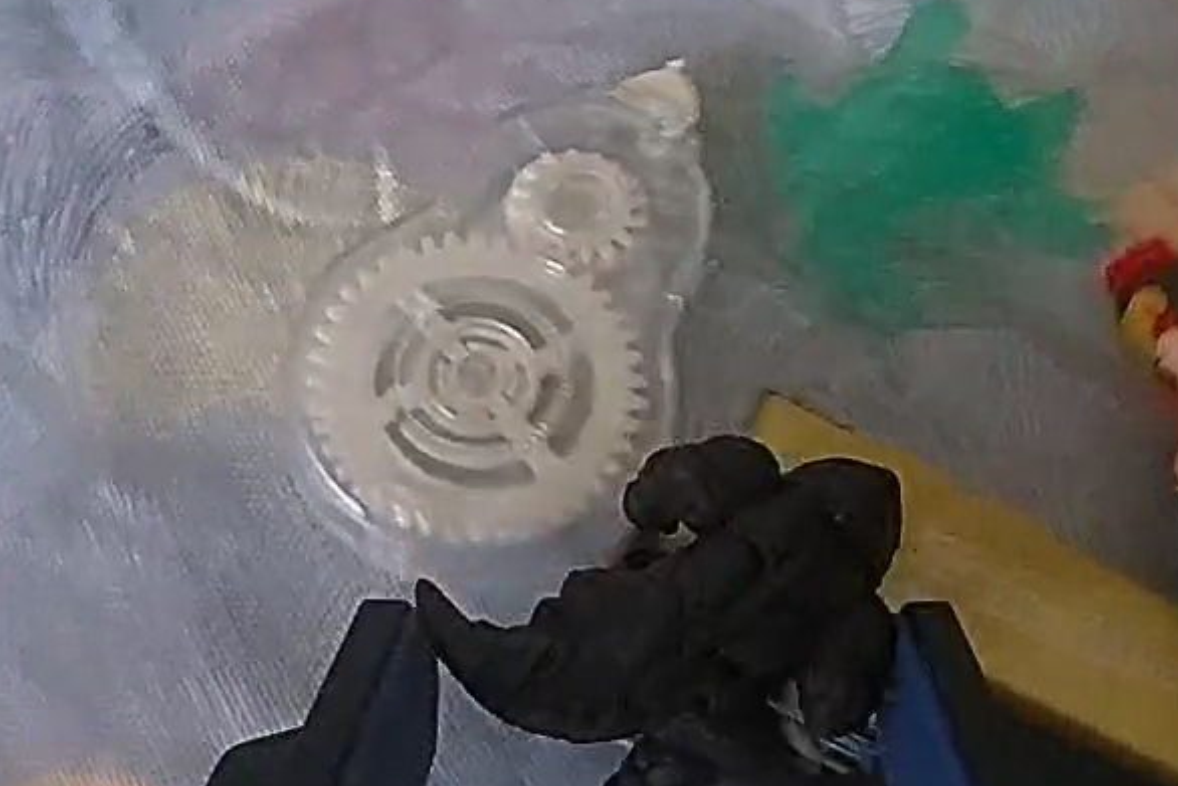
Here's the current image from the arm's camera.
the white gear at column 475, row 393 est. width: 1.7 inches
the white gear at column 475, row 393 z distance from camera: 5.7 inches
